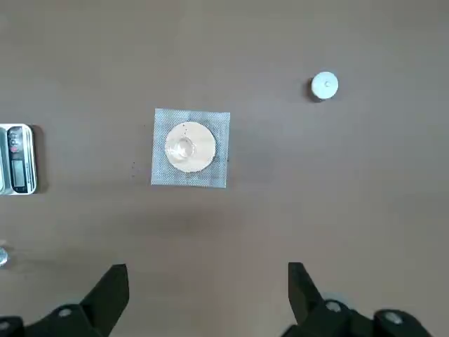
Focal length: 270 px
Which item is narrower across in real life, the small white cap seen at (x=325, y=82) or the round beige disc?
small white cap
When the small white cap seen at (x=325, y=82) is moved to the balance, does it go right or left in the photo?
left
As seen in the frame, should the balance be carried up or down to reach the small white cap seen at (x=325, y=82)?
up
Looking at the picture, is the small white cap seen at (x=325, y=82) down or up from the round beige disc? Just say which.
up
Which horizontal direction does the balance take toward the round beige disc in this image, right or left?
right
